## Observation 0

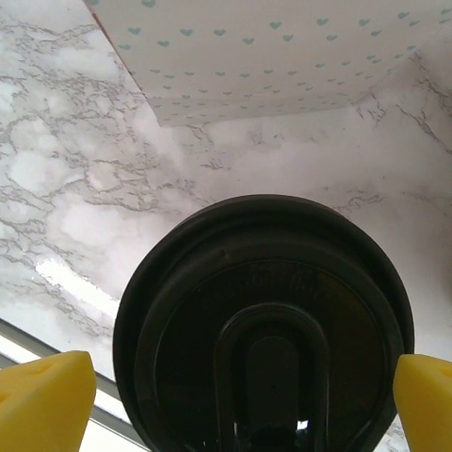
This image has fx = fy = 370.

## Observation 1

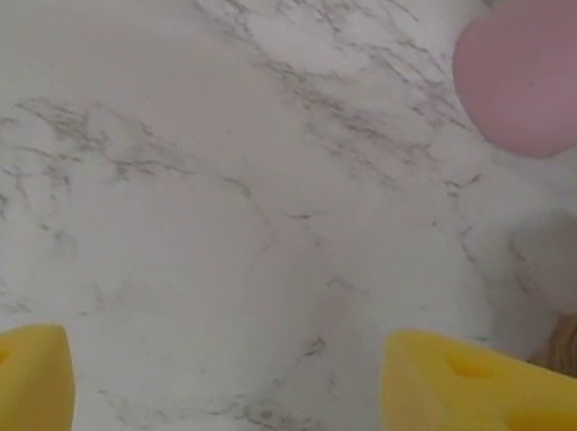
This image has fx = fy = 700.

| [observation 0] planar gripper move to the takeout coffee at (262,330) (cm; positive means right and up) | 0.4, 0.9 |
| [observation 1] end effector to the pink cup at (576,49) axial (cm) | 28.7 |
